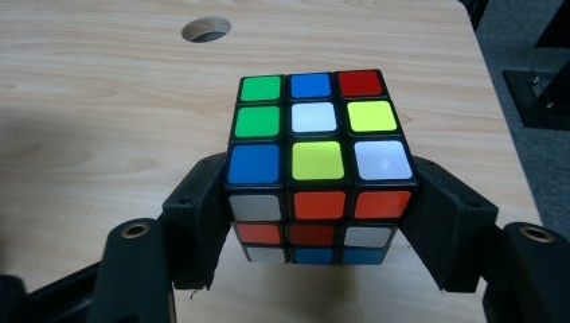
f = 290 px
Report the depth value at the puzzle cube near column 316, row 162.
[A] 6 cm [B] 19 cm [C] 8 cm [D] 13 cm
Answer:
[C]
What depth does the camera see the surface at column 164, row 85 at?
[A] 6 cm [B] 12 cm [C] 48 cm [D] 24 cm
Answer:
[D]
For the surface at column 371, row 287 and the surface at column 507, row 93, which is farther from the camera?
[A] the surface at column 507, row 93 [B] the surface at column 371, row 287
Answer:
[A]
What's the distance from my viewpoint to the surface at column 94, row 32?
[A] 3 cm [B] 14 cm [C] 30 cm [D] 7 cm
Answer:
[C]
